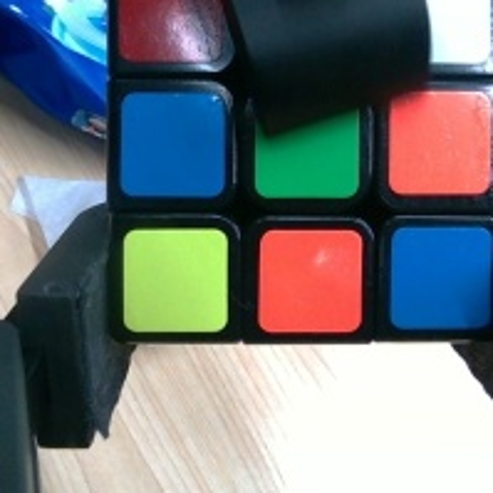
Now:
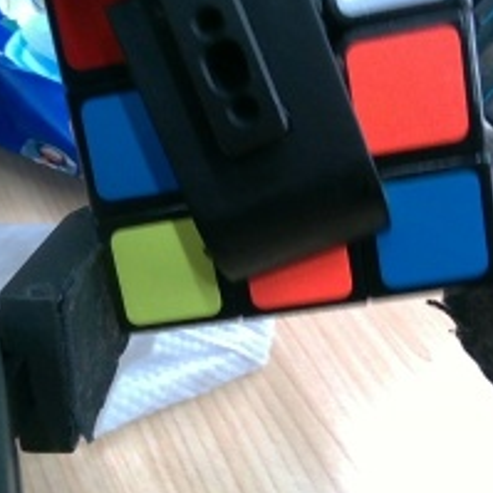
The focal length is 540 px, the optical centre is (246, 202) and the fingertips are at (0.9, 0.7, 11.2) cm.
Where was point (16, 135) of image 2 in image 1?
[68, 106]
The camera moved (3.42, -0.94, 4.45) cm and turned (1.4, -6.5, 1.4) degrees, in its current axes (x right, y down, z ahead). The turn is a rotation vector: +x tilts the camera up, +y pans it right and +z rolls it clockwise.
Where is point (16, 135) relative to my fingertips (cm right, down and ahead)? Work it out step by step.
Match in image 1: (68, 106)
Lens distortion: small
Corrected for the turn = (68, 106) rotated by (-1.4, 6.5, -1.4) degrees = (132, 126)
Parallax in x = 132 - 16 = 116 px
Pixels from centre = 132 - 246 = -114 px
Depth = (focal length · move right - pixels from centre · move ahead) / parallax = (540 · 3.42 - (-114) · 4.45) / 116 = (1846.8 - (-507.3)) / 116 = 2354.1 / 116 = 20.3 cm
Right of the camera = (x - centre x) · depth / focal length = (16 - 246) · 20.3 / 540 = -8.6 cm
Down from the camera = (y - centre y) · depth / focal length = (135 - 202) · 20.3 / 540 = -2.5 cm
From the fingertips = (right, down, depth) - fingertips = (-8.6, -2.5, 20.3) - (0.9, 0.7, 11.2) = (-9.5, -3.2, 9.1) cm
Is that point where the fingertips would close? no
